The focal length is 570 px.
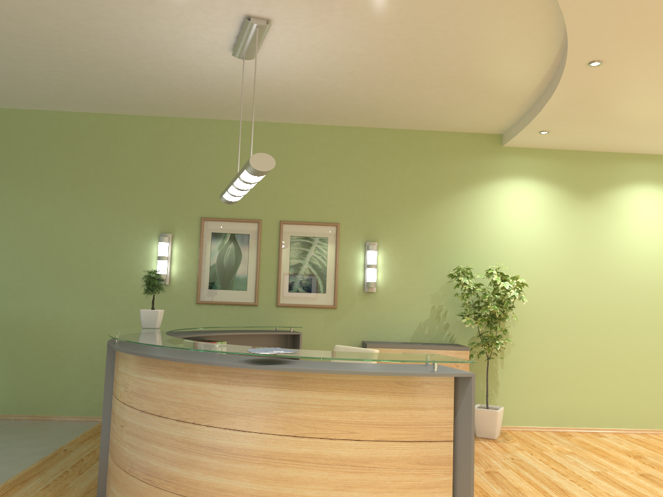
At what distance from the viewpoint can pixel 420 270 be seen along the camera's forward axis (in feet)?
22.1

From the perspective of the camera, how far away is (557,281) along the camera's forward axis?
269 inches

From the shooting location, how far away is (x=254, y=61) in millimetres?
5077

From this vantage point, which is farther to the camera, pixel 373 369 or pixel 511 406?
pixel 511 406

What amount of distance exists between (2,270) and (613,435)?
23.6 feet

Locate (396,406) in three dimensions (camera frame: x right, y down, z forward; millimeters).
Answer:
(327, 793, 2887)

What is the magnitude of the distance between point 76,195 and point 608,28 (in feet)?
18.3

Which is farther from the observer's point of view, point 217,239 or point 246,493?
point 217,239

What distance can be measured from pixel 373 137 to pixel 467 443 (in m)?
4.58

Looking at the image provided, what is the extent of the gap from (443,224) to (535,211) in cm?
114

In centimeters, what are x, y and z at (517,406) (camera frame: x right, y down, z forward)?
(216, 183, 667)

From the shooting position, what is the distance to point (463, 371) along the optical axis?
9.72ft

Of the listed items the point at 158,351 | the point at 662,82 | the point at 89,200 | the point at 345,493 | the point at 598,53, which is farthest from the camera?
the point at 89,200

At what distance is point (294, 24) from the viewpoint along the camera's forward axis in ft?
14.3

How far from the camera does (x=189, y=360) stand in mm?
3070

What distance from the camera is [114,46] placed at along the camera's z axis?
486 centimetres

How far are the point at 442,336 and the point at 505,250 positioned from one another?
1.27 m

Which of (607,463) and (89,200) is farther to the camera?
(89,200)

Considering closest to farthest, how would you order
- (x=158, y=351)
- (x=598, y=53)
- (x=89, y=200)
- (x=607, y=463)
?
(x=158, y=351)
(x=598, y=53)
(x=607, y=463)
(x=89, y=200)

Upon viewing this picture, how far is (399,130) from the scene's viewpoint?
6875 millimetres

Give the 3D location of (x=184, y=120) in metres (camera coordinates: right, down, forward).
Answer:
(-1.72, -1.50, 6.73)

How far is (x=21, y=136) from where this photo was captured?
6597 mm

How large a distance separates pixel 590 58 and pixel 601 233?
3071 millimetres
